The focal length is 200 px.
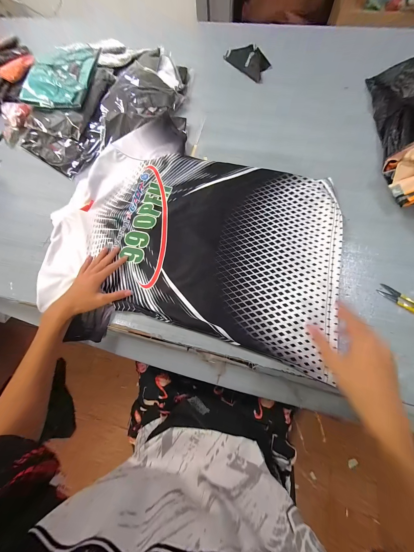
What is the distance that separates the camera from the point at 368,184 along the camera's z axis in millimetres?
511

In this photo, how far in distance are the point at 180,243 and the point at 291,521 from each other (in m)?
0.477

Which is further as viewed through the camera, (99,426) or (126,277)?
(99,426)

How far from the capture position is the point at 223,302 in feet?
1.369

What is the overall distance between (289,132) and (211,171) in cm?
31.6

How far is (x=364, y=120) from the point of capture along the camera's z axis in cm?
58.4

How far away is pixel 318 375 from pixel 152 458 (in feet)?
1.131

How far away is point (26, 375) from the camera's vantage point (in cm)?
33.4

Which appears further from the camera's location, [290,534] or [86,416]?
[86,416]

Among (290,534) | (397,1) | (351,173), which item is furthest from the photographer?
(397,1)

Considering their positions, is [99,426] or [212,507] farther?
[99,426]

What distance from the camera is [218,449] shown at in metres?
0.359

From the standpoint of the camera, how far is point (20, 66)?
73.3 centimetres

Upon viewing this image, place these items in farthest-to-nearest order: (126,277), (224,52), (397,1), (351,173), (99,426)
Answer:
(397,1) → (99,426) → (224,52) → (351,173) → (126,277)

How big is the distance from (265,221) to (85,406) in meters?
1.273

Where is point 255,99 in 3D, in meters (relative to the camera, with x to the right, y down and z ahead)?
(0.164, -0.600, 0.668)

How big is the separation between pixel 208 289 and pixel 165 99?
65.0 centimetres

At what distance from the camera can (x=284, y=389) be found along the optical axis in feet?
1.269

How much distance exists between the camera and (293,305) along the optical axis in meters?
0.407

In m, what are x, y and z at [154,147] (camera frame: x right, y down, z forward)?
(-0.151, -0.369, 0.565)

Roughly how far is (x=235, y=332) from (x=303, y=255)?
234 mm

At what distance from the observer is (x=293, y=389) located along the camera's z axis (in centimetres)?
37.6

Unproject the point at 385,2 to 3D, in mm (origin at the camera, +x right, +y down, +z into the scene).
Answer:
(1149, -1766, 1265)
